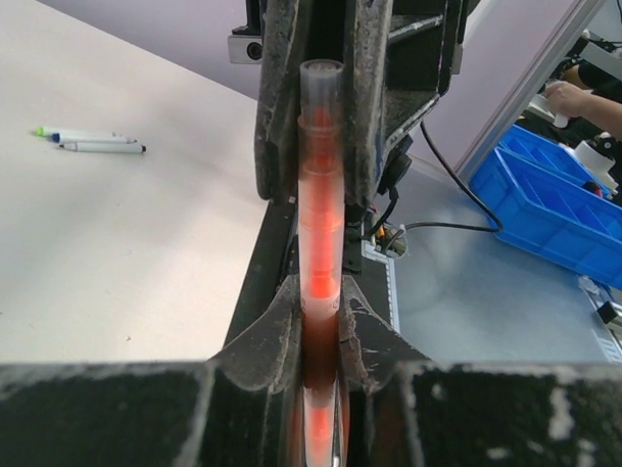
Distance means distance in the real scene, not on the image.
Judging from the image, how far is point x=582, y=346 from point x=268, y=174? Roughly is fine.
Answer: 26 inches
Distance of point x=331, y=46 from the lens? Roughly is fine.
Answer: 4 inches
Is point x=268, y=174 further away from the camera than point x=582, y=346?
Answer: no
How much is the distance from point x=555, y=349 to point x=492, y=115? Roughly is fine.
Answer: 17 inches
